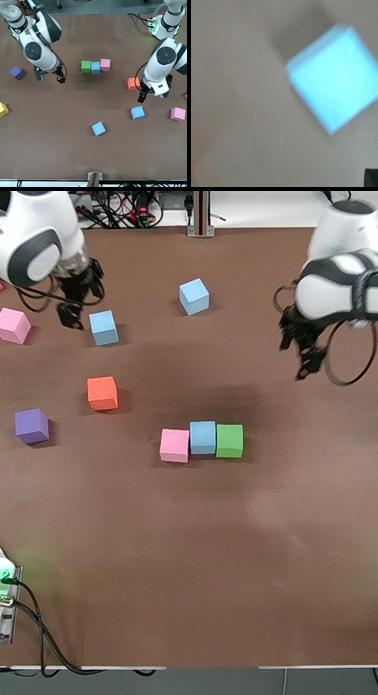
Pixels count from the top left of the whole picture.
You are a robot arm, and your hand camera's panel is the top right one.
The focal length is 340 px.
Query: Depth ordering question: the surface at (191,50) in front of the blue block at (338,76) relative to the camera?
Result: no
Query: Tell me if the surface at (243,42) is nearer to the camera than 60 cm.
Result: yes
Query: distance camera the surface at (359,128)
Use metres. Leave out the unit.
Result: 0.344
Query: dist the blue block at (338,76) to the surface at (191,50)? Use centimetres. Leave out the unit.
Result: 14.3
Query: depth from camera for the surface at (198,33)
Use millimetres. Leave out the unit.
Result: 317
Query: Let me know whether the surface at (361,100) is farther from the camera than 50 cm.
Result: no
